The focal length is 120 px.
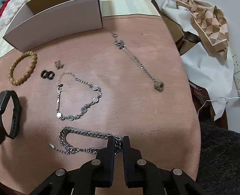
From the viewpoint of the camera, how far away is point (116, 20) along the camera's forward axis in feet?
0.595

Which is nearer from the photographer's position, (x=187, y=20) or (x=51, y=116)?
(x=51, y=116)

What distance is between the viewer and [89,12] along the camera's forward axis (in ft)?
0.441

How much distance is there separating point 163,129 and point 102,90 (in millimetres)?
93

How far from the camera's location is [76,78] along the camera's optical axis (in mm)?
152

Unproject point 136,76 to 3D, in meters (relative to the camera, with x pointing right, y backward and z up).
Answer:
(0.022, -0.154, 0.028)

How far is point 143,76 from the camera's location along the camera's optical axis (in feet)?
0.504

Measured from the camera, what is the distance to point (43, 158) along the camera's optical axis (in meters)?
0.125

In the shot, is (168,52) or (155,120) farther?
(168,52)

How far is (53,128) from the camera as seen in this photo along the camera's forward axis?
136mm

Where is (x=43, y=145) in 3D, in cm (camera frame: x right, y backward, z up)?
(-11.0, -13.0, -6.5)

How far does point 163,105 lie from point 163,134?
37 mm

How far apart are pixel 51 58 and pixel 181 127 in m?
0.224

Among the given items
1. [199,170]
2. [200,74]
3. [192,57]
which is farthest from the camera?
[192,57]

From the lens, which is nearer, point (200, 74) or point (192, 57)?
point (200, 74)

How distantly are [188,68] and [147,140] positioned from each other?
53.7 centimetres

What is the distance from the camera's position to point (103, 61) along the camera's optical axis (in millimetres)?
159

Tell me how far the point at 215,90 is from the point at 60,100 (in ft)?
1.951

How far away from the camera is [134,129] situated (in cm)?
13.8

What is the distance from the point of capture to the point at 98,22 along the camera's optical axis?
6.26 inches

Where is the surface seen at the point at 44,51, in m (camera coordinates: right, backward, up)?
(-0.136, -0.167, 0.087)

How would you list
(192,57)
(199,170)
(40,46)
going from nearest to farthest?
(199,170) < (40,46) < (192,57)
